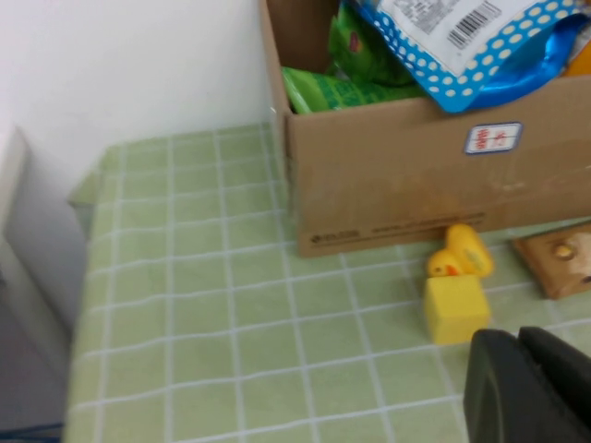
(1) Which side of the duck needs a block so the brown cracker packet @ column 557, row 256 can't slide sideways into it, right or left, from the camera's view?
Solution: Right.
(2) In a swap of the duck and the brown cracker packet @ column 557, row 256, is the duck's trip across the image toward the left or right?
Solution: Right.
